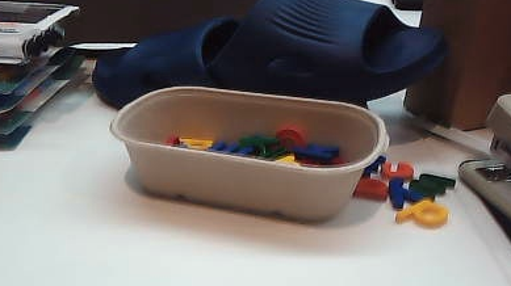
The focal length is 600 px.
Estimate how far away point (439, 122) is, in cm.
52.1
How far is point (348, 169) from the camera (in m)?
0.364
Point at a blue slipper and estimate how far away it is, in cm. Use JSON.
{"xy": [310, 41], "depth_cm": 46.6}
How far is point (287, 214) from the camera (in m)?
0.403
